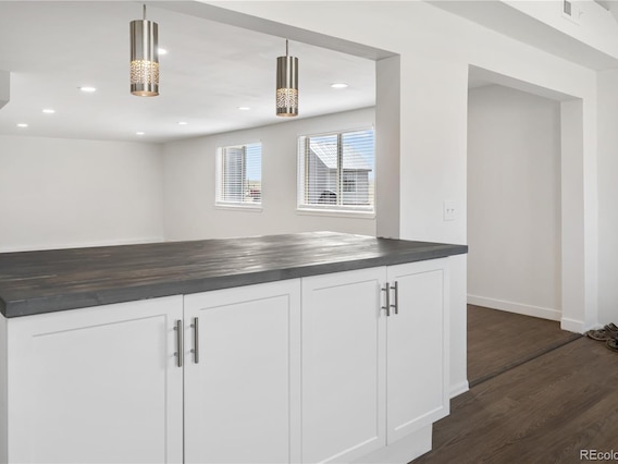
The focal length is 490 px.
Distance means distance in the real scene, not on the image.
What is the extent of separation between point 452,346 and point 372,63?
2304 millimetres

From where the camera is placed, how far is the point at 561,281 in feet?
14.7

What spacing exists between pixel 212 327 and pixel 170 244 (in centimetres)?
92

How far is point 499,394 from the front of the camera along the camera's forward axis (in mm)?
2933

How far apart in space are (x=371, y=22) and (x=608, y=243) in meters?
3.13

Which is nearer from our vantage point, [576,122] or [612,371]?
[612,371]

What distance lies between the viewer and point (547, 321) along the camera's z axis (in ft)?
15.1

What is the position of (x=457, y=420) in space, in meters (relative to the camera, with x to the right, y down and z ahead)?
(0.78, 0.99, 2.60)

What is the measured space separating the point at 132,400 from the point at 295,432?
24.5 inches

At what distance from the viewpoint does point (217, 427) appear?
151cm

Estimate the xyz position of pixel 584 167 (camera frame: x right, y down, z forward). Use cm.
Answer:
(233, -55, 420)

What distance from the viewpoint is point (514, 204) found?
195 inches

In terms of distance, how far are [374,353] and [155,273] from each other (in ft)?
3.02

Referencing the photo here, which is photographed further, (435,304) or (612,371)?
(612,371)

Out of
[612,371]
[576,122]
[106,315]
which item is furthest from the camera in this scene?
[576,122]

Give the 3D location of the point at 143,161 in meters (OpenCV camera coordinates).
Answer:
(-3.56, -1.51, 10.53)

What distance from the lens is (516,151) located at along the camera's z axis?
193 inches

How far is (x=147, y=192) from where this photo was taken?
420 inches

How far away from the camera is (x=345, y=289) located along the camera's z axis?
183cm

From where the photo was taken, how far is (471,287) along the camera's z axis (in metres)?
5.36

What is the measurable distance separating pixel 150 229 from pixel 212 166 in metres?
2.78

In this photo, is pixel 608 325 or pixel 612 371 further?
pixel 608 325

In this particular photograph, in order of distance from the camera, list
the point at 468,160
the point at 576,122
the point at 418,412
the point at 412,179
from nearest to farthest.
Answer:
1. the point at 418,412
2. the point at 412,179
3. the point at 576,122
4. the point at 468,160
